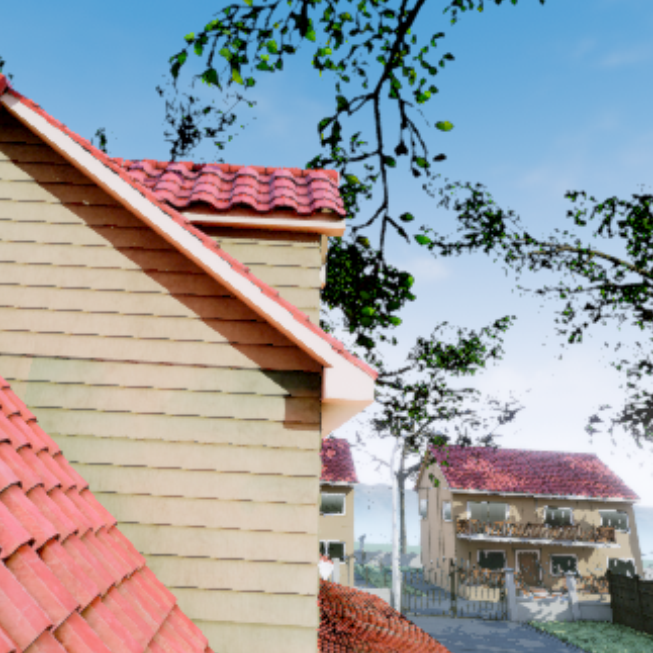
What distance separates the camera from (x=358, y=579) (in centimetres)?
5529

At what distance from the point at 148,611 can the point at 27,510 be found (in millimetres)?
1406

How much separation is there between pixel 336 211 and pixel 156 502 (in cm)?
369

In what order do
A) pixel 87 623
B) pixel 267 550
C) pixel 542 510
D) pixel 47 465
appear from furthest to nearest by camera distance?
pixel 542 510, pixel 267 550, pixel 47 465, pixel 87 623

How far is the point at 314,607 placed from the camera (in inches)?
255

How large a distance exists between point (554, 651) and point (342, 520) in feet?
64.4

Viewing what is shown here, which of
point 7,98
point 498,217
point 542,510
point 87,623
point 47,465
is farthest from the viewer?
point 542,510

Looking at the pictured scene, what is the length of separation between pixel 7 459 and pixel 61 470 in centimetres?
112

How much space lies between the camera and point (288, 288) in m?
7.61

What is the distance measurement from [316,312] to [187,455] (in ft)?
7.03

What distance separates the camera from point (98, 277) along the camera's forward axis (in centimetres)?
689

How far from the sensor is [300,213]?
7.60m

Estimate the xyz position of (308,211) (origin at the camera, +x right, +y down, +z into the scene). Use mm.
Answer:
(-236, -1412, 7652)

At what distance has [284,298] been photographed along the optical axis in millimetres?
7570

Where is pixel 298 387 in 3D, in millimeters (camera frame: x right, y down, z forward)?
(-324, 568, 6901)

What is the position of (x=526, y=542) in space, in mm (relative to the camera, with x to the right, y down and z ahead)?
(13668, 14482, 50964)

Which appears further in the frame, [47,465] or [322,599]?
[322,599]

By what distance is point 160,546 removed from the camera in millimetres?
6411

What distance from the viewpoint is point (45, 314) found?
22.1ft

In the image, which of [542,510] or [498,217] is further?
[542,510]

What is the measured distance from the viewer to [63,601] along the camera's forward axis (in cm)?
358

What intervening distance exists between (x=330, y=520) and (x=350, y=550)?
232 cm

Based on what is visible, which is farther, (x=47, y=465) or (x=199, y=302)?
(x=199, y=302)
